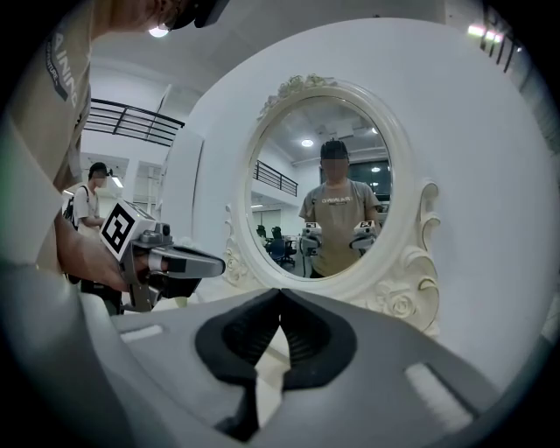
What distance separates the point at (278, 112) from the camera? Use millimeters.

438 mm, roughly.

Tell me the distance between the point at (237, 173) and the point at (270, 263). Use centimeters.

I'd say 39.8 cm.

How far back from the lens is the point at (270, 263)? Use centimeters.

42.9 cm or so.

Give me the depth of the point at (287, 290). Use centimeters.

Approximately 10.0 cm.

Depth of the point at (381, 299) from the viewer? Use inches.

Estimated at 8.6 in.

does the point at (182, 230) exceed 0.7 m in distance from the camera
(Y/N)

Y

